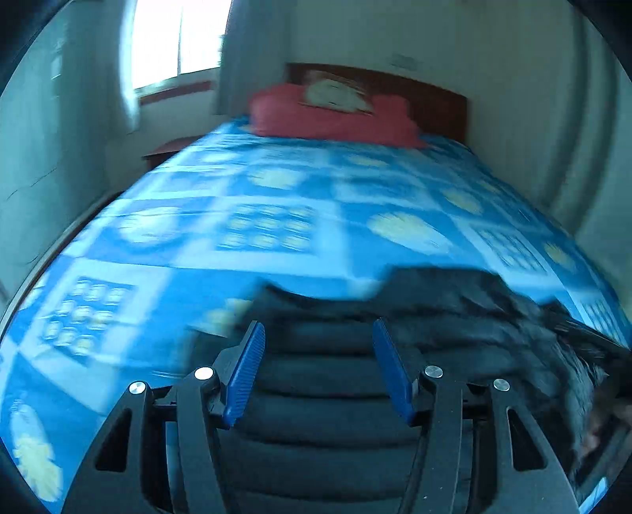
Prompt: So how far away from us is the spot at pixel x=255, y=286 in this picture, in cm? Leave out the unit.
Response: 27.1

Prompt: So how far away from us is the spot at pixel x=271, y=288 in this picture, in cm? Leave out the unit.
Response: 26.9

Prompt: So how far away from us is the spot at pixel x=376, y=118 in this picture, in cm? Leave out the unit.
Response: 94.9

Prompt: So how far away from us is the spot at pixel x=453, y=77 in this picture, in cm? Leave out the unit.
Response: 101.6

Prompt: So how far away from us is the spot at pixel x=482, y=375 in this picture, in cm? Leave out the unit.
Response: 17.1

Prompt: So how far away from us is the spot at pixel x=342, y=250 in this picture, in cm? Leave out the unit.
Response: 33.6

